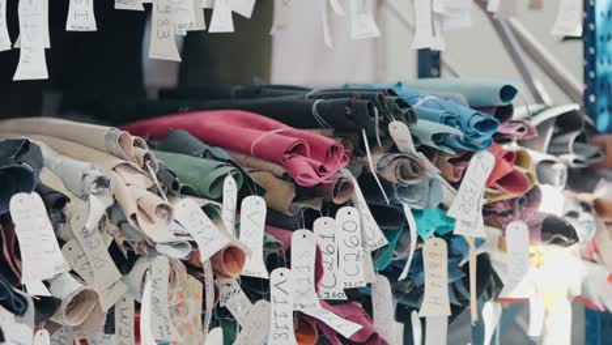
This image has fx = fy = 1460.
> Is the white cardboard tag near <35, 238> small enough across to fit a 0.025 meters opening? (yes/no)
No.
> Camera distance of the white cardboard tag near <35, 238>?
2.00 meters.
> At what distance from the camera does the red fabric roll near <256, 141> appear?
2.35 meters.
